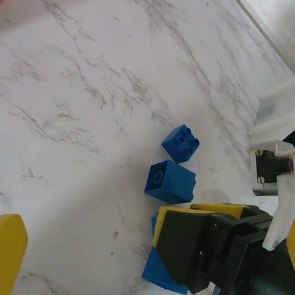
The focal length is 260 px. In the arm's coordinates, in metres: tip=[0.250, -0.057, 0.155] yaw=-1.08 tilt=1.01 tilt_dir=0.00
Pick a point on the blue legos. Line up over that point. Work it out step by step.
Blue legos: pixel (169, 182)
Spot straight below the gripper: (45, 230)
Gap right in the picture ≈ 0.100 m
Gap up in the picture ≈ 0.047 m
Picture right, in the arm's axes = (cos(yaw), sin(yaw)) = (cos(-1.08), sin(-1.08)) = (0.471, -0.882)
Picture up, in the arm's axes = (-sin(yaw), cos(yaw)) = (0.882, 0.471)
Move = gap right · picture right + gap up · picture up = 0.100 · (0.471, -0.882) + 0.047 · (0.882, 0.471) = (0.089, -0.066) m
Target = tip + move = (0.250, -0.057) + (0.089, -0.066) = (0.339, -0.123) m
Distance to move = √(0.089² + (-0.066)²) = 0.111 m
Lined up already (within 0.02 m)? 0.111 ≥ 0.02, so no
